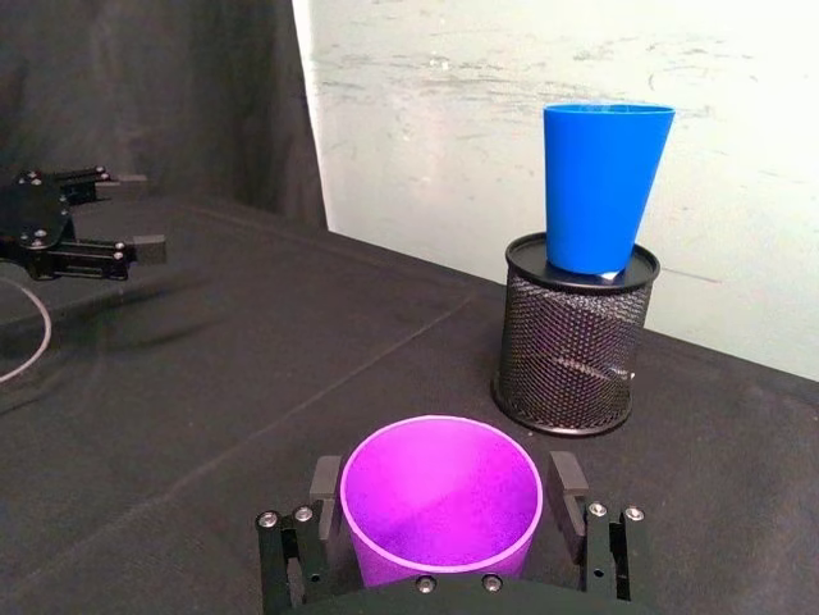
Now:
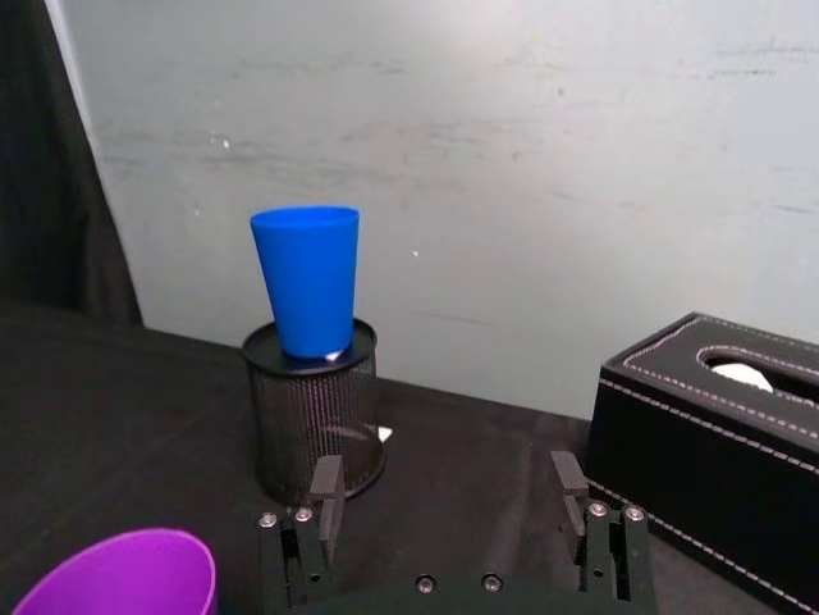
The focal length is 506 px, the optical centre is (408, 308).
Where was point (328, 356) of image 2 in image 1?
[603, 275]
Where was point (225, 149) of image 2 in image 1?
[444, 71]
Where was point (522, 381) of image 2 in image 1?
[751, 353]
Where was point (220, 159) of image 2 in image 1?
[437, 82]
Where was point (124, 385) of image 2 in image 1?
[351, 289]
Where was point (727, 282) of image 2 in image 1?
out of view
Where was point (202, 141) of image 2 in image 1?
[421, 63]
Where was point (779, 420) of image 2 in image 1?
out of view
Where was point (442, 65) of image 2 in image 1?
out of view
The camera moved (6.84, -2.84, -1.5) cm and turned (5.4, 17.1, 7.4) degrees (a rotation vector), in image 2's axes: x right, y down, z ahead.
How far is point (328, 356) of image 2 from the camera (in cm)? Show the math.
Match in image 1: (603, 275)
Lens distortion: small
Without the rotation = (603, 275) rotated by (-5.4, -17.1, -7.4) degrees = (441, 310)
Parallax in x = 441 − 328 = 113 px
Pixels from centre = 441 − 408 = 33 px
Depth = (focal length × move right − pixels from centre × move ahead) ÷ parallax = (506 × 6.84 − 33 × (-1.5)) ÷ 113 = (3461.04 − (-49.5)) ÷ 113 = 3510.54 ÷ 113 = 31.1 cm
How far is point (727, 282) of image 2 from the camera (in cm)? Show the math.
Match in image 1: out of view, so can't triangulate
Estimated depth ≈ 56.8 cm
